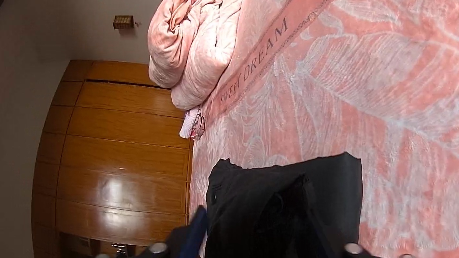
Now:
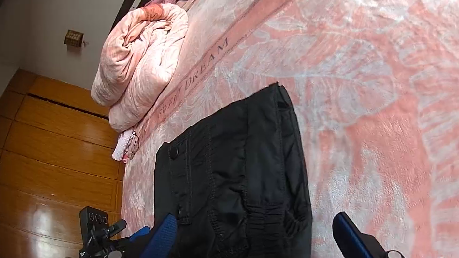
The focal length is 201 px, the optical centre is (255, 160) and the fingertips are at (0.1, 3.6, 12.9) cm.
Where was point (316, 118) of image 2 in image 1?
[404, 214]
